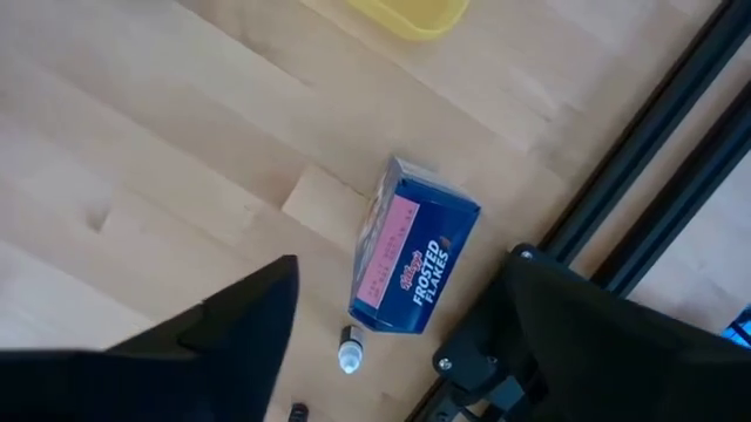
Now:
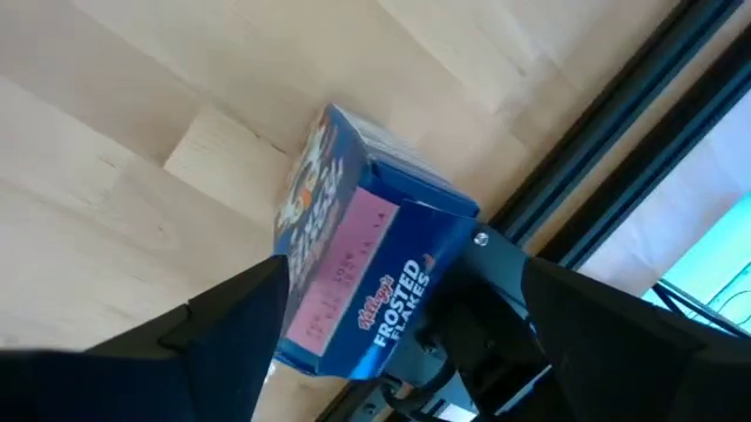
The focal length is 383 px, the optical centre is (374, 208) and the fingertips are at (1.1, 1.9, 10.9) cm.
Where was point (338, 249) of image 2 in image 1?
[385, 236]
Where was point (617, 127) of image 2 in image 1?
[642, 155]
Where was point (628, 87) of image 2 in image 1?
[647, 121]
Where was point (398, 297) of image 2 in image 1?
[426, 267]
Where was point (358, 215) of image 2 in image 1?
[395, 212]
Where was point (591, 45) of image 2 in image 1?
[608, 91]
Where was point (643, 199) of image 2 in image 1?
[691, 219]
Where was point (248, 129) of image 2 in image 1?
[337, 180]
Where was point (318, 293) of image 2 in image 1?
[374, 266]
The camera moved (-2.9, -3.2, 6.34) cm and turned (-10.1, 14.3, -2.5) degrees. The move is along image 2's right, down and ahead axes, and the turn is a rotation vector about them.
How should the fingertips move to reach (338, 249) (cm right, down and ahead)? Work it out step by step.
Same point in image 1: (385, 236)
Lens distortion: small
Corrected for the turn = (385, 236) rotated by (10.1, -14.3, 2.5) degrees = (288, 166)
Disparity in y = 166 − 249 = -83 px
Pixels from centre = 166 − 208 = -42 px
Depth = (focal length × move down − pixels from centre × move ahead) ÷ disparity = (383 × (-3.2) − (-42) × 6.34) ÷ (-83) = (-1225.6 − (-266.28)) ÷ (-83) = -959.32 ÷ (-83) = 11.6 cm
Right of the camera = (x − centre x) × depth ÷ focal length = (338 − 374) × 11.6 ÷ 383 = -1.1 cm
Down from the camera = (y − centre y) × depth ÷ focal length = (249 − 208) × 11.6 ÷ 383 = 1.2 cm
Offset = (right, down, depth) − fingertips = (-1.1, 1.2, 11.6) − (1.1, 1.9, 10.9) = (-2.2, -0.7, 0.7) cm
Is that point where the fingertips would close? maybe
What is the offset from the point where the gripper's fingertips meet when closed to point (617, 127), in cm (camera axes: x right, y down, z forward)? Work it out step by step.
Same point in image 1: (642, 155)
Lens distortion: small
Corrected for the turn = (642, 155) rotated by (10.1, -14.3, 2.5) degrees = (528, 104)
Disparity in x = 528 − 617 = -89 px
Pixels from centre = 528 − 374 = 154 px
Depth = (focal length × move right − pixels from centre × move ahead) ÷ disparity = (383 × (-2.9) − 154 × 6.34) ÷ (-89) = (-1110.7 − 976.36) ÷ (-89) = -2087.06 ÷ (-89) = 23.5 cm
Right of the camera ≈ 15.1 cm
Down from the camera ≈ -5.1 cm
Offset = (right, down, depth) − fingertips = (15.1, -5.1, 23.5) − (1.1, 1.9, 10.9) = (14.0, -7.0, 12.6) cm
Is that point where the fingertips would close? no
